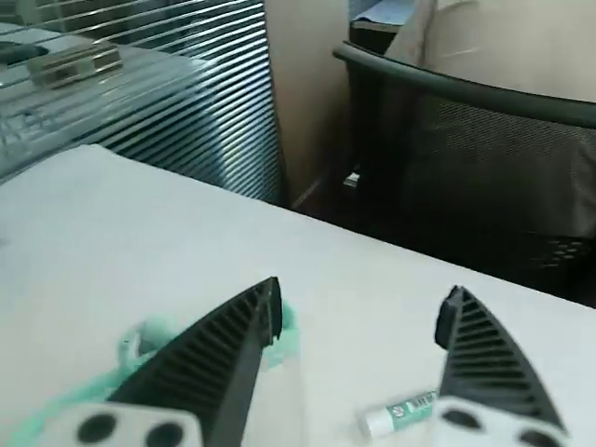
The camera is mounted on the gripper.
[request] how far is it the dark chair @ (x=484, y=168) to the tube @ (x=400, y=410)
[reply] 43 centimetres
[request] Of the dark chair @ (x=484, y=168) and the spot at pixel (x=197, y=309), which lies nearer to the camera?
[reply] The spot at pixel (x=197, y=309)
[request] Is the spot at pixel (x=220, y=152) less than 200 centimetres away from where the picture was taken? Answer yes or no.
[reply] Yes
